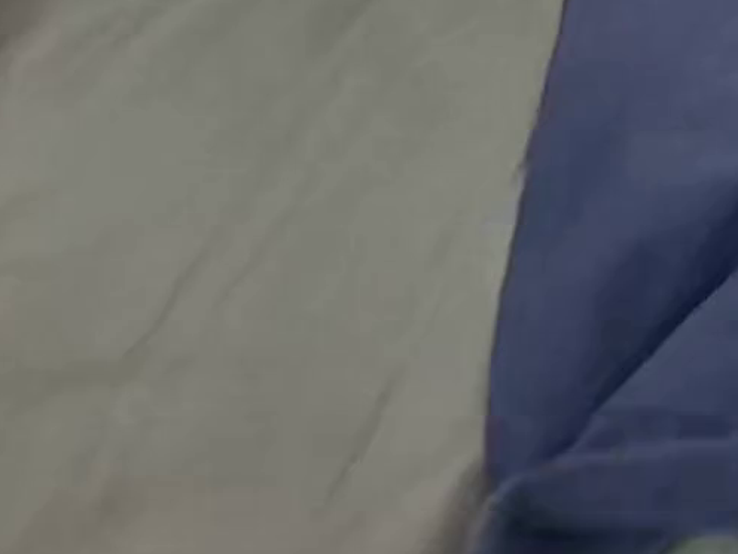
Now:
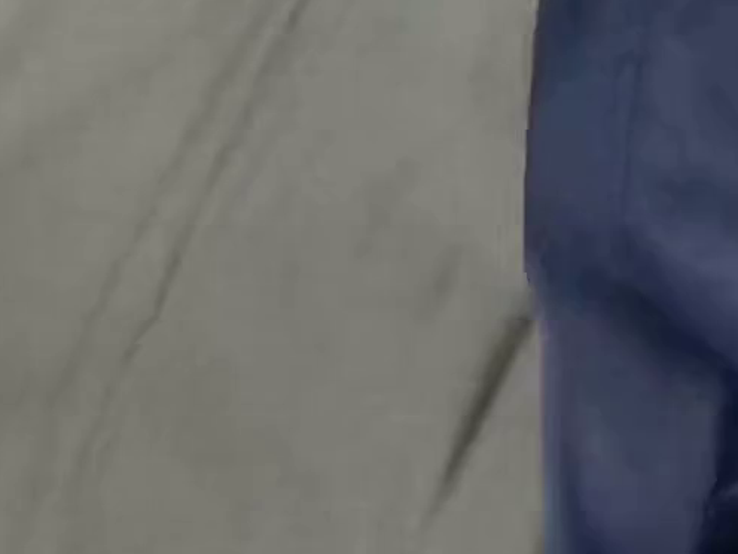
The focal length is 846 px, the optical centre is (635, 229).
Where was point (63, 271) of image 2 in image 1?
[114, 323]
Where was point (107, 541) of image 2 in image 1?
[132, 490]
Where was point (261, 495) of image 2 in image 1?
[242, 461]
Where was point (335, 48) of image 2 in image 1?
[314, 193]
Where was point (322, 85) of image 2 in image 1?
[303, 217]
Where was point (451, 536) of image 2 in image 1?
[360, 486]
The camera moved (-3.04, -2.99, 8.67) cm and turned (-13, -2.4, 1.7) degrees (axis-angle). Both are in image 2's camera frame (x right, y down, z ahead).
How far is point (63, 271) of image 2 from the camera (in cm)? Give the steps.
Same point in image 1: (114, 323)
Lens distortion: too large to triangulate
Depth ≈ 16.0 cm
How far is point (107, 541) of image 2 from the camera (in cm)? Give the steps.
Same point in image 1: (132, 490)
Lens distortion: too large to triangulate
Depth ≈ 13.1 cm
